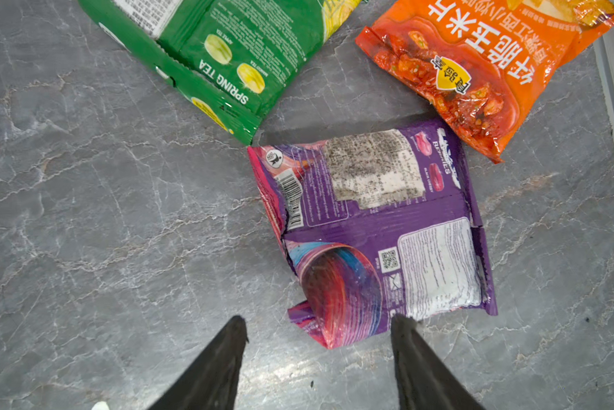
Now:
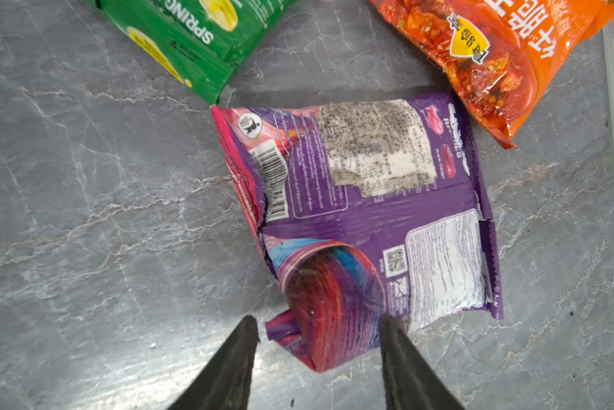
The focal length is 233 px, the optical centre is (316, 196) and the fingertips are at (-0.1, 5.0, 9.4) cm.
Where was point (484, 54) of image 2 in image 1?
[466, 85]
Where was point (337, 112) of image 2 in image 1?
[340, 145]
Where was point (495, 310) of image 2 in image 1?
[488, 306]
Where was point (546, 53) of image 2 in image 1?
[524, 80]
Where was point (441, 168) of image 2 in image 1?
[429, 184]
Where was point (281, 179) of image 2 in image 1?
[298, 197]
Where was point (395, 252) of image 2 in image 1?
[389, 252]
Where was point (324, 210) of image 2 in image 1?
[330, 219]
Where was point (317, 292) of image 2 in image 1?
[326, 283]
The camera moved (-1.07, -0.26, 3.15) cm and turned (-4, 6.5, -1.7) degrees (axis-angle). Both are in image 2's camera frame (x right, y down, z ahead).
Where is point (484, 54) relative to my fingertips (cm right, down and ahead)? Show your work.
Same point in image 1: (466, 85)
Lens distortion: small
With the camera's turn undone = (466, 85) rotated by (4, -6.5, 1.7) degrees = (439, 76)
Disparity in x = 439 − 484 = -45 px
Pixels from centre = 439 − 316 = 123 px
Depth = (focal length × move right − pixels from centre × move ahead) / disparity = (233 × (-1.07) − 123 × 3.15) / (-45) = (-249.31 − 387.45) / (-45) = -636.76 / (-45) = 14.2 cm
Right of the camera ≈ 10.2 cm
Down from the camera ≈ -8.2 cm
Offset = (right, down, depth) − fingertips = (10.2, -8.2, 14.2) − (-0.1, 5.0, 9.4) = (10.3, -13.2, 4.8) cm
Between the fingers? no
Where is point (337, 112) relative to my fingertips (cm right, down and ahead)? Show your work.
Same point in image 1: (340, 145)
Lens distortion: small
With the camera's turn undone = (340, 145) rotated by (4, -6.5, 1.7) degrees = (315, 128)
Disparity in x = 315 − 337 = -22 px
Pixels from centre = 315 − 316 = -1 px
Depth = (focal length × move right − pixels from centre × move ahead) / disparity = (233 × (-1.07) − (-1) × 3.15) / (-22) = (-249.31 − (-3.15)) / (-22) = -246.16 / (-22) = 11.2 cm
Right of the camera ≈ 1.0 cm
Down from the camera ≈ -3.8 cm
Offset = (right, down, depth) − fingertips = (1.0, -3.8, 11.2) − (-0.1, 5.0, 9.4) = (1.1, -8.8, 1.8) cm
Between the fingers? no
